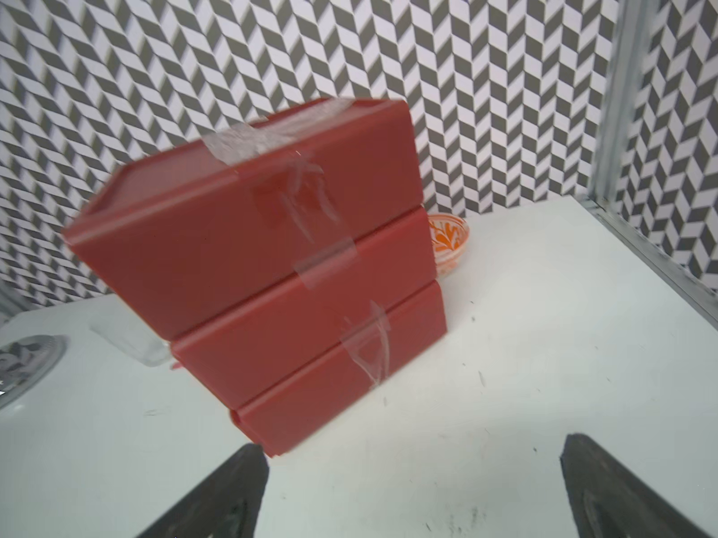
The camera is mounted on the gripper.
Is it more than 6.5 inches from the camera to the spot at (632,323)? Return a boolean. Answer: true
Is it more than 10 inches from the camera to the spot at (23,249)? Return a boolean. Answer: true
Is it more than 5 inches from the camera to the spot at (221,372)? Return a boolean. Answer: true
Is it more than 30 inches from the camera to the spot at (530,41)? Return a boolean. Answer: false
